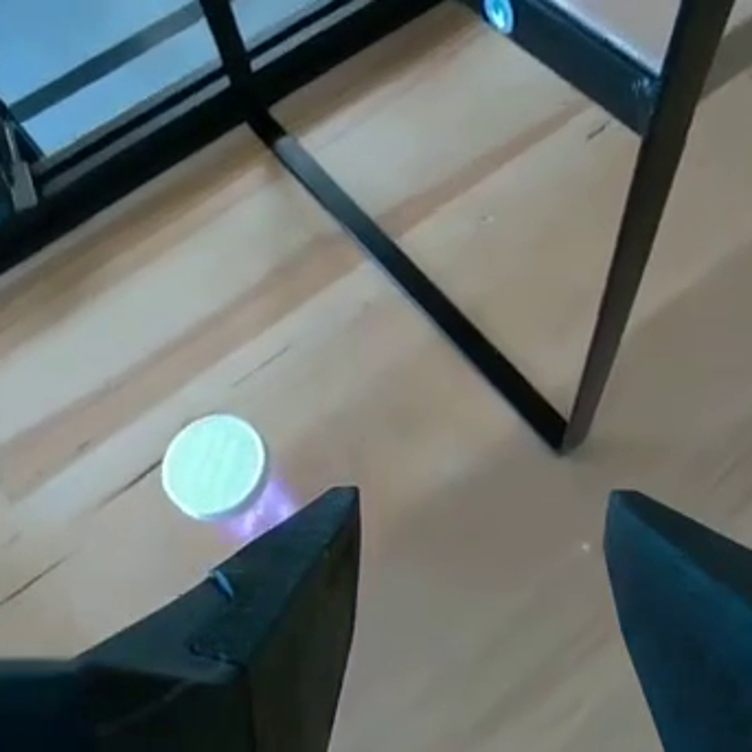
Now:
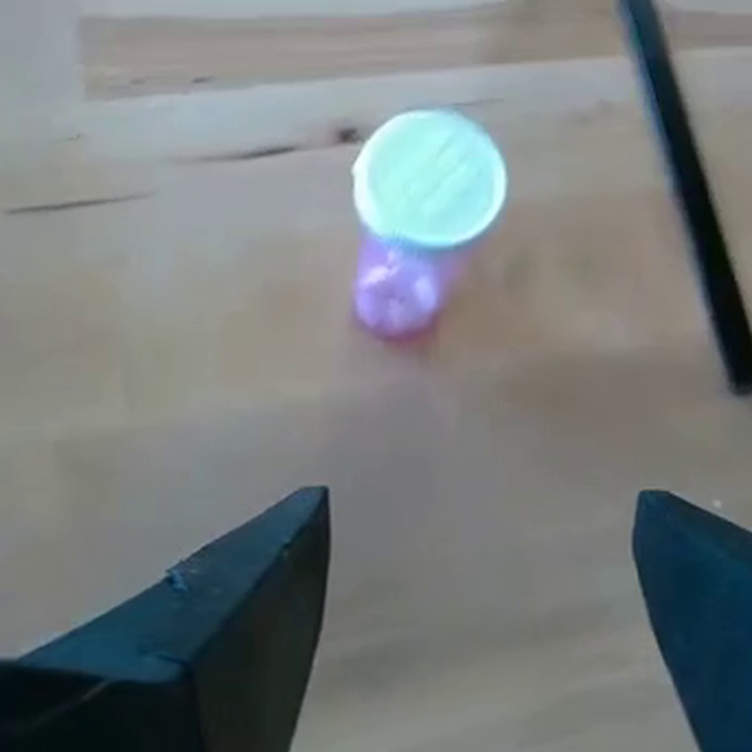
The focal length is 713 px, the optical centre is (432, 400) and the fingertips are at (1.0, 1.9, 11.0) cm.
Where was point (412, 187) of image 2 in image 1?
[202, 479]
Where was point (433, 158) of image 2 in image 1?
[207, 453]
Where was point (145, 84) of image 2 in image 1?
[45, 472]
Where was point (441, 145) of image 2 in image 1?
[209, 442]
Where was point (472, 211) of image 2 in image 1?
[247, 469]
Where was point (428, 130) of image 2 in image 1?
[197, 437]
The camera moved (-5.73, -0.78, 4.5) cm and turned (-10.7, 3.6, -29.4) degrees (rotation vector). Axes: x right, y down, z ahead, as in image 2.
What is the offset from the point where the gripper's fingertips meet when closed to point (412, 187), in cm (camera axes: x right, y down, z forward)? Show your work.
Match in image 1: (202, 479)
Lens distortion: small
Corrected for the turn = (202, 479) rotated by (10.7, -3.6, 29.4) degrees = (175, 212)
Disparity in x = 175 - 412 = -237 px
Pixels from centre = 175 - 432 = -257 px
Depth = (focal length * move right - pixels from centre * move ahead) / disparity = (713 * (-5.73) - (-257) * 4.5) / (-237) = (-4085.49 - (-1156.5)) / (-237) = -2928.99 / (-237) = 12.4 cm
Right of the camera = (x - centre x) * depth / focal length = (412 - 432) * 12.4 / 713 = -0.3 cm
Down from the camera = (y - centre y) * depth / focal length = (187 - 400) * 12.4 / 713 = -3.7 cm
From the fingertips = (right, down, depth) - fingertips = (-0.3, -3.7, 12.4) - (1.0, 1.9, 11.0) = (-1.3, -5.6, 1.4) cm
Is that point where the fingertips would close? no
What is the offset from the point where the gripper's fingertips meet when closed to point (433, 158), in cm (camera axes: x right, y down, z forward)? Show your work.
Match in image 1: (207, 453)
Lens distortion: small
Corrected for the turn = (207, 453) rotated by (10.7, -3.6, 29.4) degrees = (191, 191)
Disparity in x = 191 - 433 = -242 px
Pixels from centre = 191 - 432 = -241 px
Depth = (focal length * move right - pixels from centre * move ahead) / disparity = (713 * (-5.73) - (-241) * 4.5) / (-242) = (-4085.49 - (-1084.5)) / (-242) = -3000.99 / (-242) = 12.4 cm
Right of the camera = (x - centre x) * depth / focal length = (433 - 432) * 12.4 / 713 = 0.0 cm
Down from the camera = (y - centre y) * depth / focal length = (158 - 400) * 12.4 / 713 = -4.2 cm
From the fingertips = (right, down, depth) - fingertips = (0.0, -4.2, 12.4) - (1.0, 1.9, 11.0) = (-1.0, -6.1, 1.4) cm
Is that point where the fingertips would close? no
